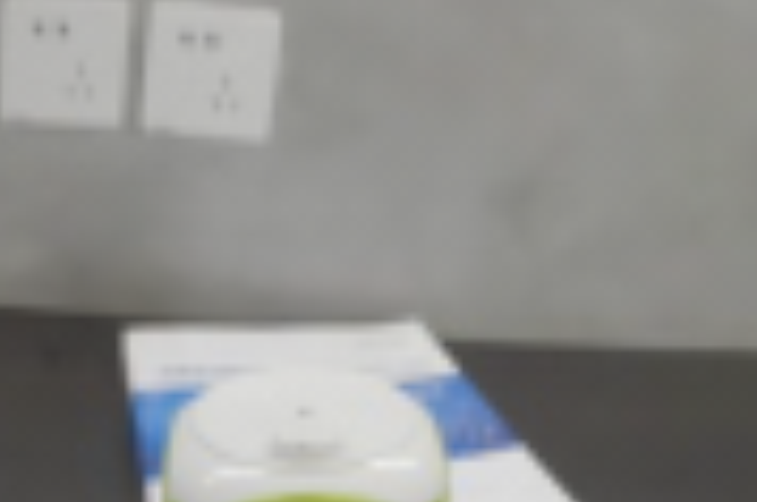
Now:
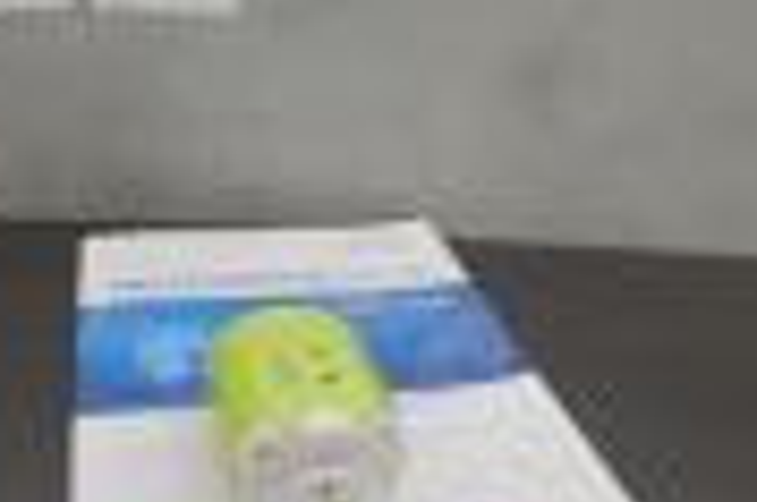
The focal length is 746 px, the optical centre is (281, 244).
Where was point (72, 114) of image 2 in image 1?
[113, 220]
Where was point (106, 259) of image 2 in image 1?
[147, 349]
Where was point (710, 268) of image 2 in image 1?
[660, 360]
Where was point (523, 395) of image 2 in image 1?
[514, 463]
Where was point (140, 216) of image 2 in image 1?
[168, 312]
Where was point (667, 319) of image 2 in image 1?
[625, 404]
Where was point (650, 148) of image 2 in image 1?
[609, 259]
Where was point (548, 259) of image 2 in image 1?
[521, 355]
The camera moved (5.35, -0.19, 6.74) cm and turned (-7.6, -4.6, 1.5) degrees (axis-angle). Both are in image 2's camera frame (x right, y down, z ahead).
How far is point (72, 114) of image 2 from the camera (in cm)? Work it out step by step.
Match in image 1: (113, 220)
Lens distortion: too large to triangulate
Estimated depth ≈ 45.5 cm
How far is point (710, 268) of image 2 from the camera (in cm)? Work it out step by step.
Match in image 1: (660, 360)
Lens distortion: too large to triangulate
Estimated depth ≈ 48.6 cm
